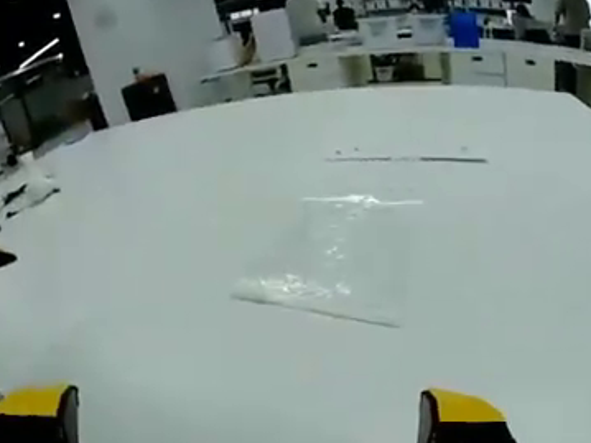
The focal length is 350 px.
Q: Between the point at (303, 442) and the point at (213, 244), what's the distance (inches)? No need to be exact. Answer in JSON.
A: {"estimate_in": 12}
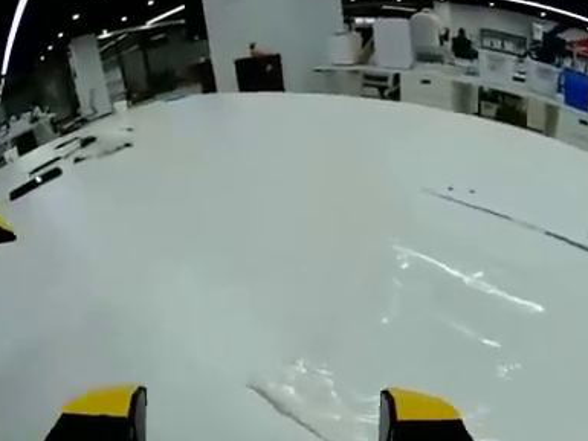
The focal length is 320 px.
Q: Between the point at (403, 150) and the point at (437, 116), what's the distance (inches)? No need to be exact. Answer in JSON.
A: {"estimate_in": 14}
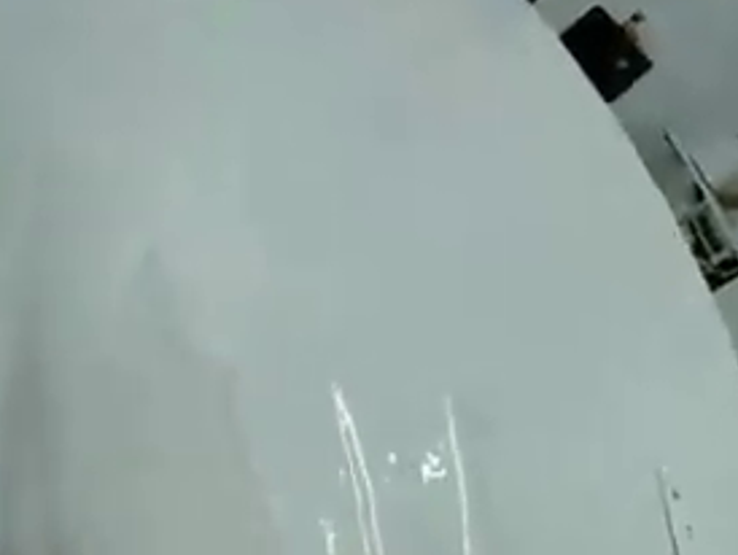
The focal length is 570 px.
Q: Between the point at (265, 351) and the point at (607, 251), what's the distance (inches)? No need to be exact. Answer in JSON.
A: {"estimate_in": 19}
